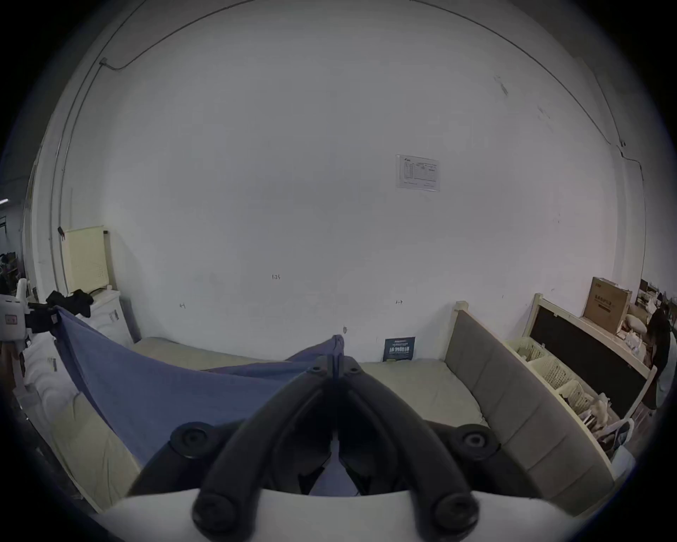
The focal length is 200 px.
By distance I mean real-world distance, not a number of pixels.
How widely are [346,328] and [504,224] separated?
1.11m

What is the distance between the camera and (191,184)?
0.82 metres

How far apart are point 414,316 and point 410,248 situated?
0.37 meters

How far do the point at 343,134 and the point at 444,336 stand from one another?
3.996 feet

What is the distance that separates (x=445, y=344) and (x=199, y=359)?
144.7 cm

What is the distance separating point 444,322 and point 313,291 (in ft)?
2.50

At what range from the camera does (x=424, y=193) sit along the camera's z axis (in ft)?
2.84

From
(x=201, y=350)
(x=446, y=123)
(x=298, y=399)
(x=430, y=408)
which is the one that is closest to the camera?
(x=298, y=399)

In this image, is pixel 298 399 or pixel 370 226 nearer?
pixel 298 399

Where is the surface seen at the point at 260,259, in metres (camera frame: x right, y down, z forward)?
(-0.377, -0.059, 0.923)

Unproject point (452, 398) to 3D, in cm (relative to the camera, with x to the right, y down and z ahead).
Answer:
(50.3, 56.1, 67.7)

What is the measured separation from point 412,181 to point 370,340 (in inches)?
33.19

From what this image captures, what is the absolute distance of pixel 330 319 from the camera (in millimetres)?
1004

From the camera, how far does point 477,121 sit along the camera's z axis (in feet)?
2.46

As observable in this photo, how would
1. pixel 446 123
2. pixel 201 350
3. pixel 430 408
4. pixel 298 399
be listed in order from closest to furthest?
pixel 298 399, pixel 430 408, pixel 446 123, pixel 201 350

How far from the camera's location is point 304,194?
33.83 inches

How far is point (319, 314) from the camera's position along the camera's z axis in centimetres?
99.7

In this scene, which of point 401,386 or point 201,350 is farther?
point 201,350

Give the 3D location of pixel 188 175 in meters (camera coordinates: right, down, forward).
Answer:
(-0.805, -0.515, 0.802)

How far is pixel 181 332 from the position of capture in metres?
1.02

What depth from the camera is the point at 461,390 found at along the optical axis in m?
0.70

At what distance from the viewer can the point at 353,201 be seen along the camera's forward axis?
2.865 ft
